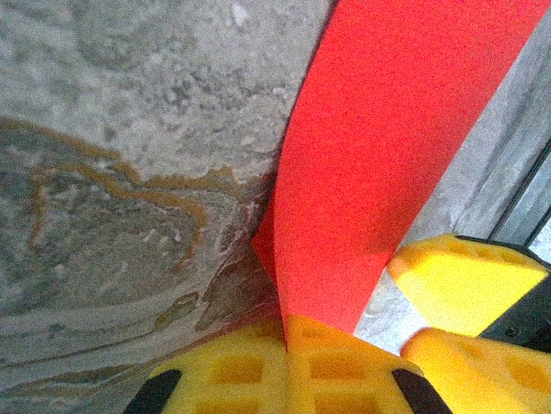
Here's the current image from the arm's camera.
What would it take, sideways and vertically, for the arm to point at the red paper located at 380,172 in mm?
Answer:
right by 27, then up by 39
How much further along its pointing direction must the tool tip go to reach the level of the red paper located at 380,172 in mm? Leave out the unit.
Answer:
24
